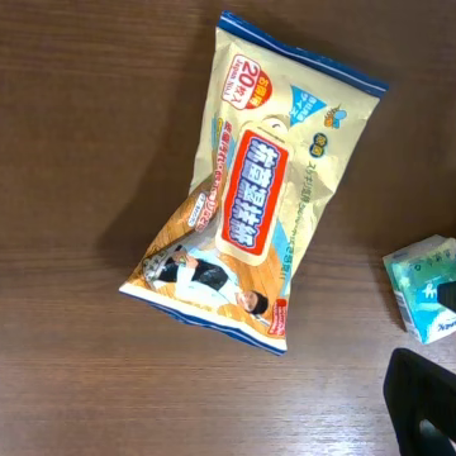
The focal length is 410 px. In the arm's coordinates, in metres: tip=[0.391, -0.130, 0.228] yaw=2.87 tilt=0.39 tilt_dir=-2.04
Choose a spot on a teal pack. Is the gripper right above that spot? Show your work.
Teal pack: pixel (423, 265)
Spot straight below the gripper: (164, 256)
Error right in the image ≈ 0.205 m
Error up in the image ≈ -0.009 m
Image right, in the arm's axes = (cos(yaw), sin(yaw)) = (cos(2.87), sin(2.87)) = (-0.963, 0.268)
Image up, in the arm's axes = (-sin(yaw), cos(yaw)) = (-0.268, -0.963)
Move = error right × image right + error up × image up = 0.205 × (-0.963, 0.268) + (-0.009) × (-0.268, -0.963) = (-0.195, 0.064) m
Goal = tip + move = (0.391, -0.130) + (-0.195, 0.064) = (0.196, -0.066) m
Length of the move = √((-0.195)² + 0.064²) = 0.205 m
Lined up (within 0.02 m)? 0.205 ≥ 0.02, so no
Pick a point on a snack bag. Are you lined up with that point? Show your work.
Snack bag: pixel (291, 103)
Spot straight below the gripper: (164, 256)
Error right in the image ≈ 0.093 m
Error up in the image ≈ 0.112 m
Image right, in the arm's axes = (cos(yaw), sin(yaw)) = (cos(2.87), sin(2.87)) = (-0.963, 0.268)
Image up, in the arm's axes = (-sin(yaw), cos(yaw)) = (-0.268, -0.963)
Move = error right × image right + error up × image up = 0.093 × (-0.963, 0.268) + 0.112 × (-0.268, -0.963) = (-0.120, -0.083) m
Goal = tip + move = (0.391, -0.130) + (-0.120, -0.083) = (0.271, -0.213) m
Length of the move = √((-0.120)² + (-0.083)²) = 0.146 m
Lined up (within 0.02 m)? 0.146 ≥ 0.02, so no
